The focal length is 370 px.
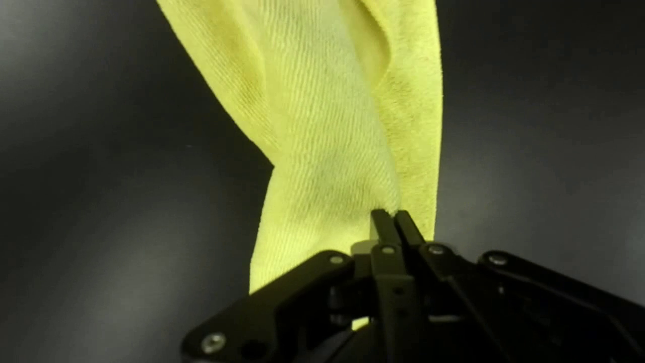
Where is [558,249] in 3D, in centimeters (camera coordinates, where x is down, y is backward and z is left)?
(4.7, -26.2, -16.6)

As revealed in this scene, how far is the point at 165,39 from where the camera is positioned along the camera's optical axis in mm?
214

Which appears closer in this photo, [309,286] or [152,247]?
[309,286]

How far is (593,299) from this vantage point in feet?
0.33

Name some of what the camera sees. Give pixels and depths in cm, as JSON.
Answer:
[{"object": "cloth", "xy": [322, 121], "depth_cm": 15.2}]

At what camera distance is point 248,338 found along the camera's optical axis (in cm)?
8.7

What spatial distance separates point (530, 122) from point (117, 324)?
319 millimetres

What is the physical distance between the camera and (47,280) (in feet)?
0.85

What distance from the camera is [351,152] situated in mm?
155

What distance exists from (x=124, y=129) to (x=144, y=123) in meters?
0.01

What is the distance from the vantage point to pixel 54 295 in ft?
0.86

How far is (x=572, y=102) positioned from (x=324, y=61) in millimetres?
175

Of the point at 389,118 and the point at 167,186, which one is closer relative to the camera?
the point at 389,118

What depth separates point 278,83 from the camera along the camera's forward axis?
0.15 meters

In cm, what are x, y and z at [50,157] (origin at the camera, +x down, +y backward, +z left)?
(-1.6, -23.2, 17.2)

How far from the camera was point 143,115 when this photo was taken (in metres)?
0.23

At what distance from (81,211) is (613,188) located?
1.164 ft

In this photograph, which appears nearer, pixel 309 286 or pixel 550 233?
pixel 309 286
